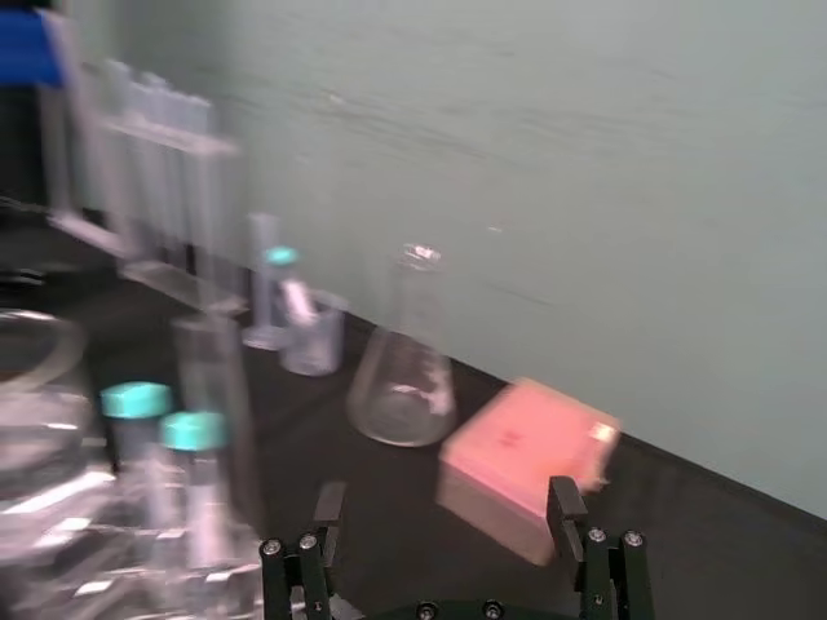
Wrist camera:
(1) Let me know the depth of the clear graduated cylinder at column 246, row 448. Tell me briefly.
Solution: Maybe 35.6 centimeters.
